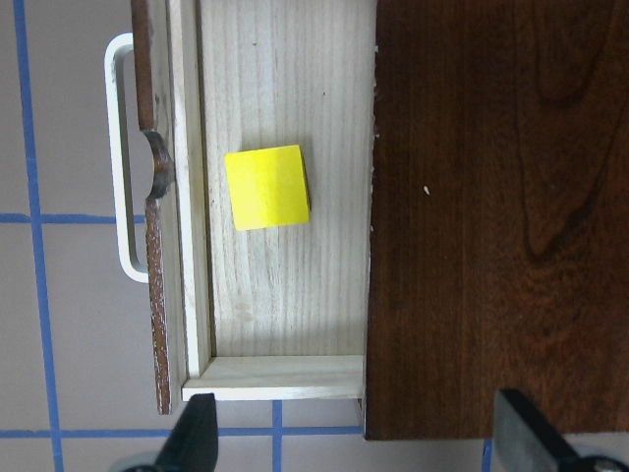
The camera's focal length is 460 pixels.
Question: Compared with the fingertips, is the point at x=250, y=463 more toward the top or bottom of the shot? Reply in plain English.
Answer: The point at x=250, y=463 is nearer the bottom of the shot than the fingertips.

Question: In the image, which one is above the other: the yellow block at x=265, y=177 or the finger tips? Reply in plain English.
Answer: The yellow block at x=265, y=177 appears above the finger tips in the image.

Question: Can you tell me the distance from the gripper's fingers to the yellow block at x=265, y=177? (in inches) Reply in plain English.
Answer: Right now, the yellow block at x=265, y=177 is 6.7 inches from the gripper tips.

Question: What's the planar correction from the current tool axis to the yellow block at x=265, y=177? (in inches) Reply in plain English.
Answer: The in-plane displacement from the gripper axis to the yellow block at x=265, y=177 amounts to 1.8 inches to the left and 3.2 inches up.

